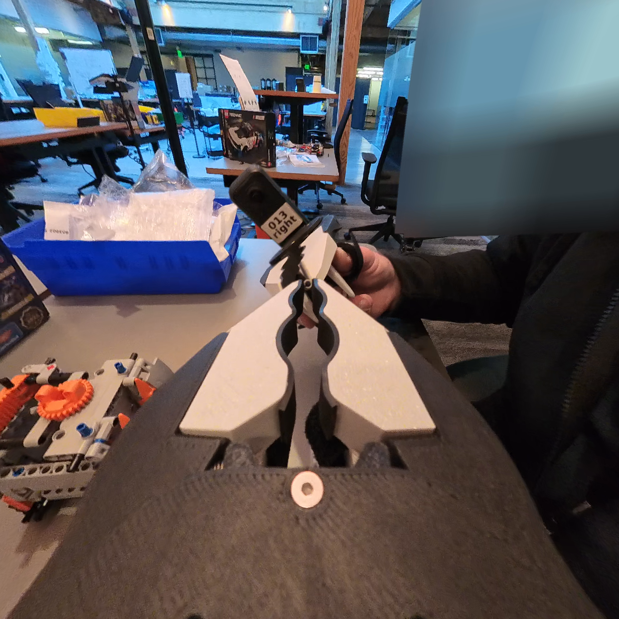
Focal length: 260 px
camera-to-surface at x=295, y=140 distance	2.42 m.
range to the surface at x=151, y=51	1.06 m.
camera distance the surface at x=69, y=241 minus the surface at x=521, y=342	0.10 m.
